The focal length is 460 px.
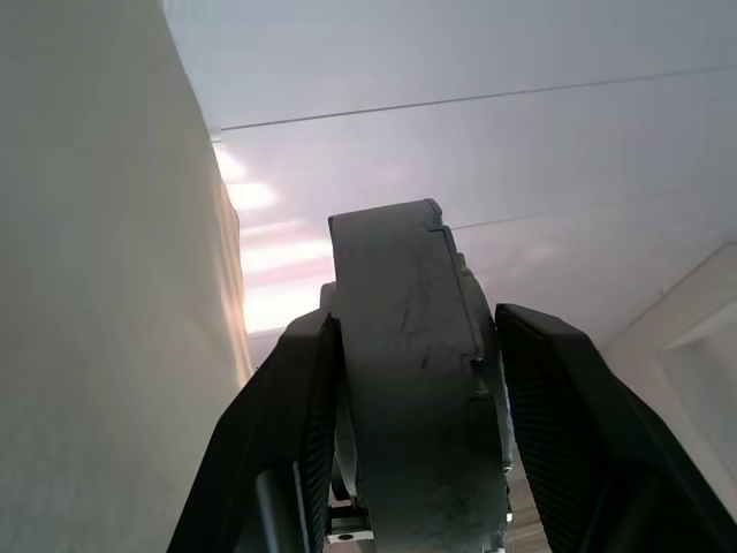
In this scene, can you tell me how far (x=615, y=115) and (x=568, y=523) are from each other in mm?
956

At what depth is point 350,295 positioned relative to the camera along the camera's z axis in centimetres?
9.7

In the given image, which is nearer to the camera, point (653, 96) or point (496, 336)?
point (496, 336)

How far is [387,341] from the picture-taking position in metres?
0.090

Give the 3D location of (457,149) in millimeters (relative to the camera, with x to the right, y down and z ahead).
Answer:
(166, -243, 845)

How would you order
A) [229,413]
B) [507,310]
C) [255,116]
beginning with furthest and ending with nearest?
[255,116] → [507,310] → [229,413]

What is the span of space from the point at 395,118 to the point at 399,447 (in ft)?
2.633

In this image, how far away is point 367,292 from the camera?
0.098 m

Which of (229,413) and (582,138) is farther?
(582,138)

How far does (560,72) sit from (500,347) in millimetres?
859

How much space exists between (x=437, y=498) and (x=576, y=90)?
900 mm

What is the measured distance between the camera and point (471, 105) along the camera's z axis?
2.628 feet

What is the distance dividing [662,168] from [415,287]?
41.64 inches

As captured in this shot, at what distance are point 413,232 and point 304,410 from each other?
54 millimetres

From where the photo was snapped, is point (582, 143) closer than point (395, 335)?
No

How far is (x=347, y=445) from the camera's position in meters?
0.091

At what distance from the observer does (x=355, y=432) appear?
8.6cm

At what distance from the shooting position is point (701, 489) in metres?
0.060

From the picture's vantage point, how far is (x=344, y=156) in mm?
901

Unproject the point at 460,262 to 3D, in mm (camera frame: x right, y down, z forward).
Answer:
(20, -4, 101)

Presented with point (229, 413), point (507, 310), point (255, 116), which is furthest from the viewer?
point (255, 116)

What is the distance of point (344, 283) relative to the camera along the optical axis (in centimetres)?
9.9

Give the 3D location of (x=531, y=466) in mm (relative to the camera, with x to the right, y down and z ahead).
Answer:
(28, 32, 77)
